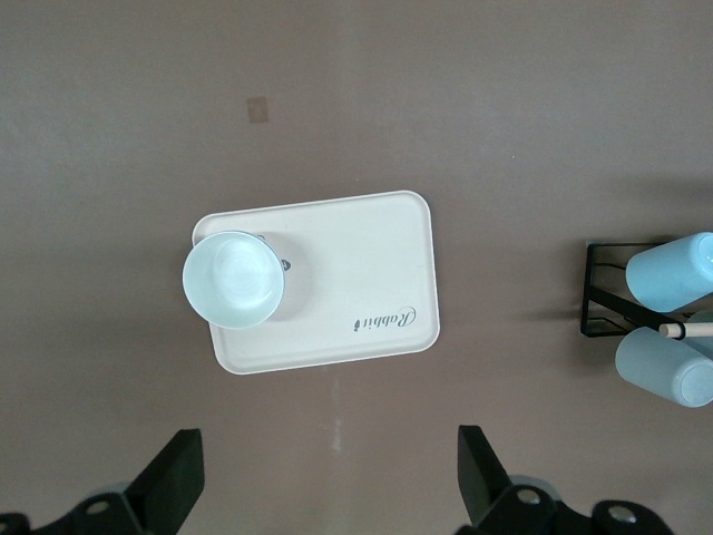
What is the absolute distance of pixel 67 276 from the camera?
1.843 feet

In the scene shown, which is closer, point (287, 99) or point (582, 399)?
point (287, 99)

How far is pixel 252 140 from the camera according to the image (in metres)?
0.54

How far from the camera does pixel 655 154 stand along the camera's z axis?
562 mm

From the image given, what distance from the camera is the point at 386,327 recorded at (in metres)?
0.59

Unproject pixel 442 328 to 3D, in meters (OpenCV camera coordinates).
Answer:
(0.115, 0.077, 0.599)

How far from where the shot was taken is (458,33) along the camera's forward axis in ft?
1.71

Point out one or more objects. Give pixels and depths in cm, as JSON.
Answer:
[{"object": "tray", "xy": [368, 268], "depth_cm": 57.4}]

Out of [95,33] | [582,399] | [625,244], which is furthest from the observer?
[582,399]

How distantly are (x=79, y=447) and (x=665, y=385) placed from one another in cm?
75.8

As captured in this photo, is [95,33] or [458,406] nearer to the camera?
[95,33]

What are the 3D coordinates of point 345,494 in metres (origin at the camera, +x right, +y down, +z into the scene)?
(-0.021, 0.335, 0.647)

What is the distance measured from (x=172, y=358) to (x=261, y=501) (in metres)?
0.26

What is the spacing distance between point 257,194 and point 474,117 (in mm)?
290

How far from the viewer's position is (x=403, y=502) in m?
0.65

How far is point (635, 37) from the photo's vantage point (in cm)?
53.1

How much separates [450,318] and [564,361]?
0.598 feet

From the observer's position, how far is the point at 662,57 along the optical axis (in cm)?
53.7
